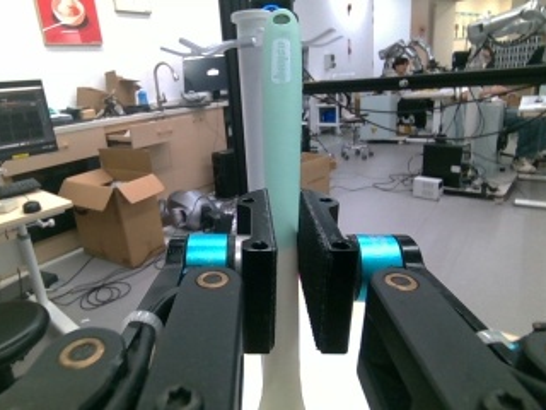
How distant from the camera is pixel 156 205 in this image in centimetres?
225.4

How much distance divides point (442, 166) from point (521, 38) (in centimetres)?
130.7

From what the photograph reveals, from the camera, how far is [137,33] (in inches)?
124.15

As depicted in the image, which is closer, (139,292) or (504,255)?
(139,292)

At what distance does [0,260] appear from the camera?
156.0 centimetres

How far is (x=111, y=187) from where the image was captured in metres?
1.974

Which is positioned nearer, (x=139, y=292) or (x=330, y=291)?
(x=330, y=291)

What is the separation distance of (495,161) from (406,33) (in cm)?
221.0

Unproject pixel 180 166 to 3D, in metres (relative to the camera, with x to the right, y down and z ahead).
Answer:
(-0.747, -0.307, 2.924)

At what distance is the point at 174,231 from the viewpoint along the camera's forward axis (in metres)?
2.527

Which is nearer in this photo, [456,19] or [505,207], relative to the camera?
[505,207]

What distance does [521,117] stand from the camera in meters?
3.157

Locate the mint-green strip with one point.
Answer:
(280, 128)

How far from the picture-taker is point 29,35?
8.236ft

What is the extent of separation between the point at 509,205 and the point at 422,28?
2.732m

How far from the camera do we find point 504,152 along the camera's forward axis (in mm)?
3539

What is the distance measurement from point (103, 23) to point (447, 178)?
10.013 ft

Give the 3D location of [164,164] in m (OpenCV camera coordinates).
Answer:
(-0.830, -0.306, 2.781)
